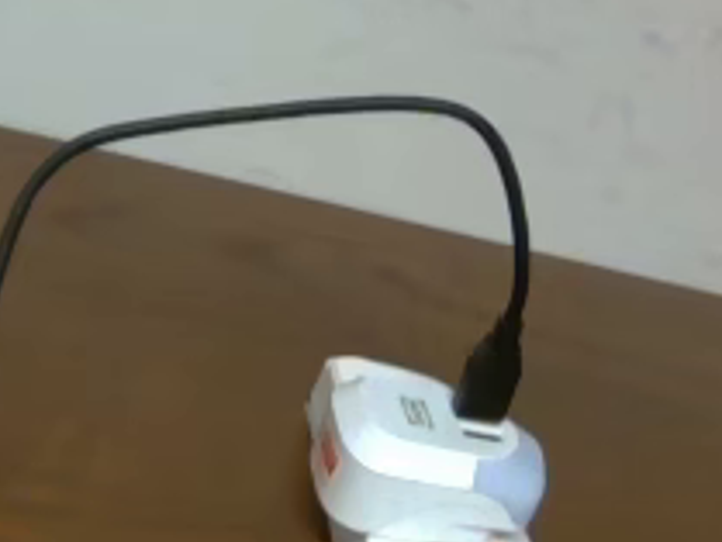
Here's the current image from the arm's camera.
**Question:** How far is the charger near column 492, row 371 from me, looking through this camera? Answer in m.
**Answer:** 0.371 m.

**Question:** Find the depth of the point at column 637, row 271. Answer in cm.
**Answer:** 71.4 cm.

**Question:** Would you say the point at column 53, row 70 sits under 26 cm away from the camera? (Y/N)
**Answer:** N.

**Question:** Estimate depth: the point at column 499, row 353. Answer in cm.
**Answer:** 37.0 cm.

